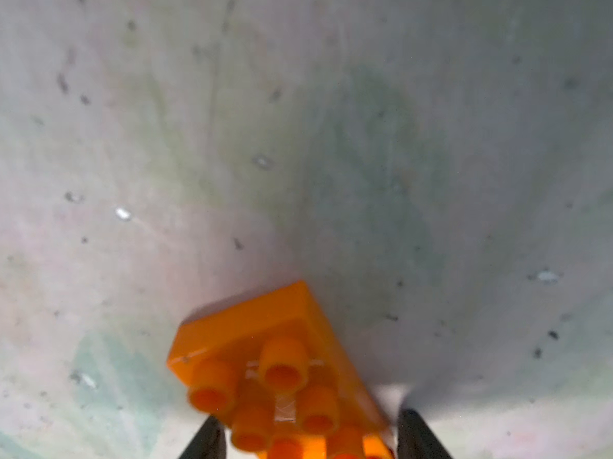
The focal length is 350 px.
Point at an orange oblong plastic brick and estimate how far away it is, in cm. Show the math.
Pixel: (264, 402)
Endpoints: (231, 440), (353, 368)
Apparent size = sqrt((353 - 231)^2 + (440 - 368)^2) = 142 px
Physical size ≈ 3.0 cm
Distance = focal length * physical size / apparent size = 350 * 3.0 / 142 = 7.4 cm
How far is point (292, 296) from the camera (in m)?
0.070
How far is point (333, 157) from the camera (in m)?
0.059
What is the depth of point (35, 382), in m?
0.089
